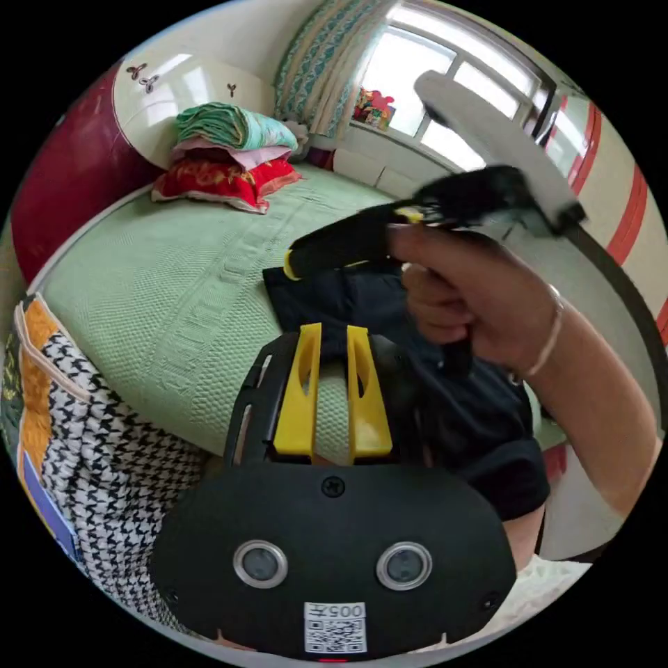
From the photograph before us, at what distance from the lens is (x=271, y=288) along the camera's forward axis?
0.945ft
